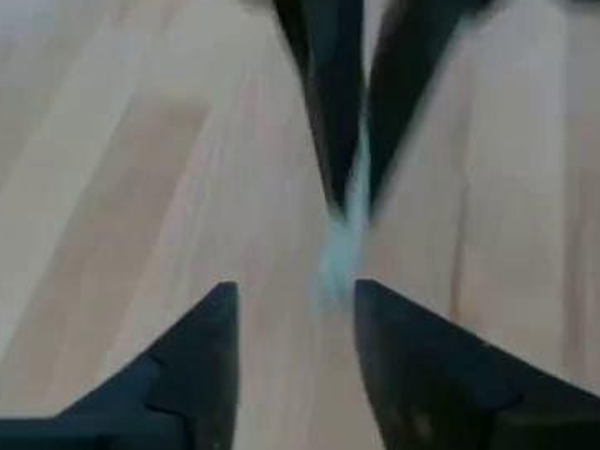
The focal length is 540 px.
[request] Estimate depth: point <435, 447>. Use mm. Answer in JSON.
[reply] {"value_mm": 74}
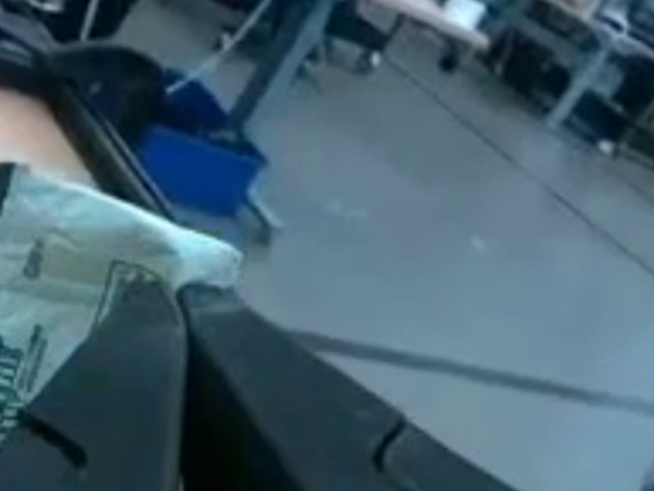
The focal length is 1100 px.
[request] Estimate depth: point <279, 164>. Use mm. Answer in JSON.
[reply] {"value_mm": 3523}
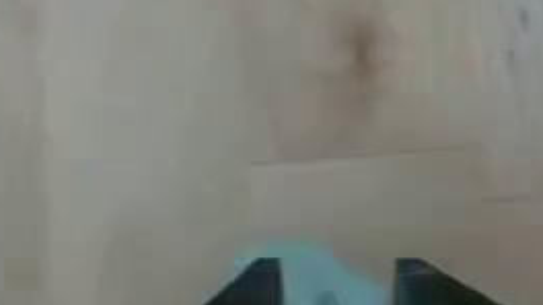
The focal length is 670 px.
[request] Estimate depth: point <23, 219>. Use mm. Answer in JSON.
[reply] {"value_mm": 146}
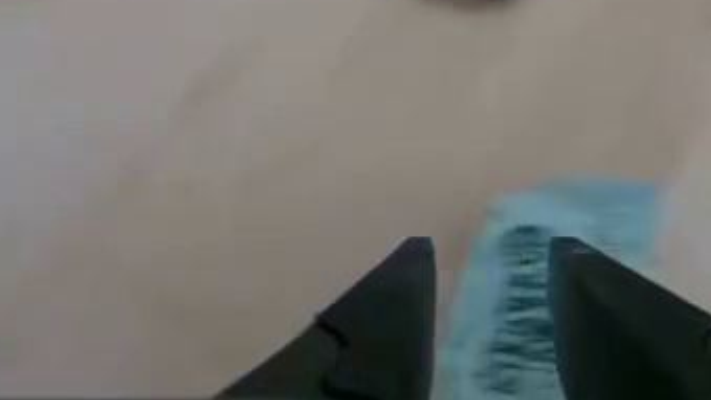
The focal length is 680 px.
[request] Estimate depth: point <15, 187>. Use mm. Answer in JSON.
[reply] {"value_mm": 163}
